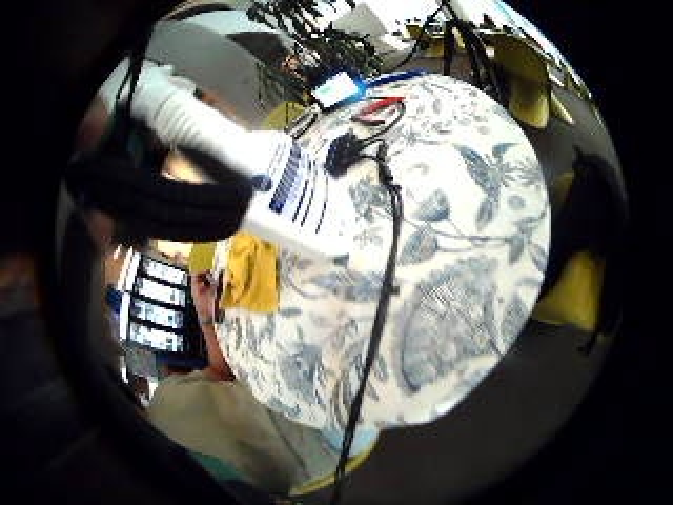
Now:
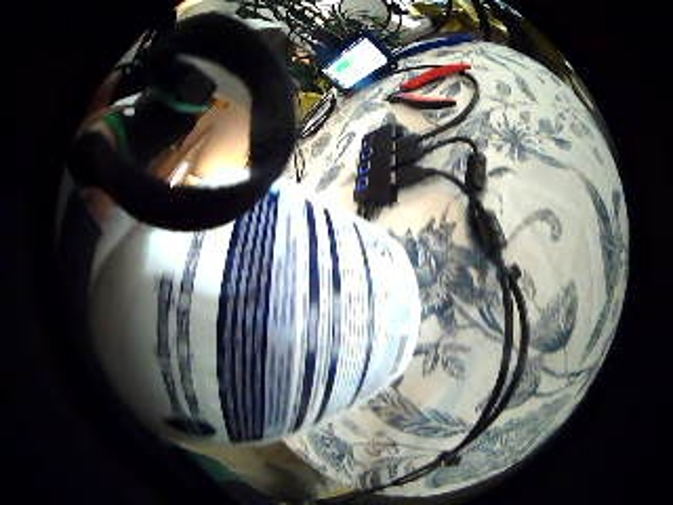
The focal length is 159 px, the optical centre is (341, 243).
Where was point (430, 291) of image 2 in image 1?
[359, 207]
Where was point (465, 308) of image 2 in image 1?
[378, 210]
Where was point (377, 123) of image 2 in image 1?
[342, 133]
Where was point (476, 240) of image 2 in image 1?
[381, 181]
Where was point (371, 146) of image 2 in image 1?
[335, 145]
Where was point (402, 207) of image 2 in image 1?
[348, 174]
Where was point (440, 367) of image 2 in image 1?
[369, 243]
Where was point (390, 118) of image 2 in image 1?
[349, 130]
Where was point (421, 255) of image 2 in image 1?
[356, 194]
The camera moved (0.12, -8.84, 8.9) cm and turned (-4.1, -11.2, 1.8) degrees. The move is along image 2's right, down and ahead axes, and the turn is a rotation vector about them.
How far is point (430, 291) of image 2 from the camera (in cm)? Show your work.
Match in image 1: (359, 207)
Lens distortion: too large to triangulate
Depth by eye ~ 8.9 cm
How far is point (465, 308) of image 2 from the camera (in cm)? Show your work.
Match in image 1: (378, 210)
Lens distortion: too large to triangulate
Depth by eye ~ 7.1 cm
